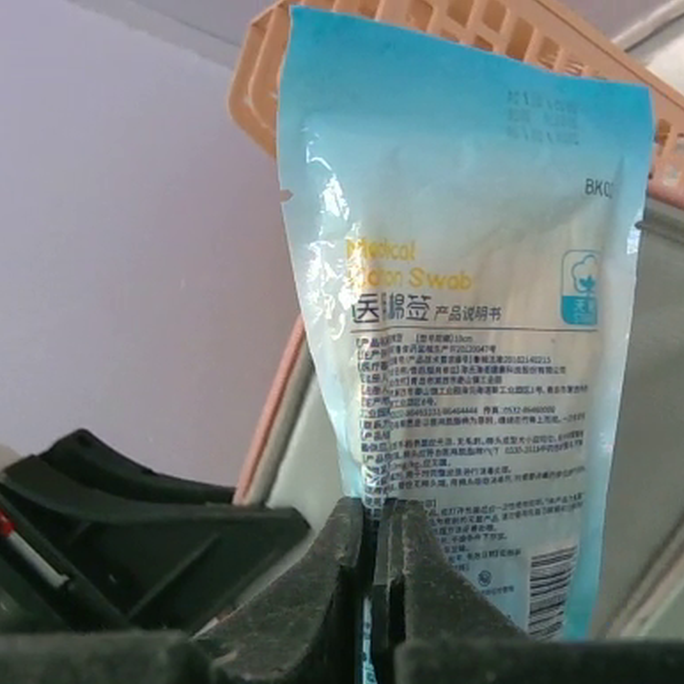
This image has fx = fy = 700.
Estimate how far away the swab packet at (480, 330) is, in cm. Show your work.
Actual span ≈ 7.0 cm
Edge pixels: (302, 309), (626, 348)
Span in pixels = √((626 − 302)² + (348 − 309)²) = 326 px
Depth = focal length × actual span ÷ span in pixels = 700 × 7.0 ÷ 326 = 15.0 cm
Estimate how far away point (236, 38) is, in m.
0.708
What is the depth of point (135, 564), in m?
0.282
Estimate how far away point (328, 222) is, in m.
0.132
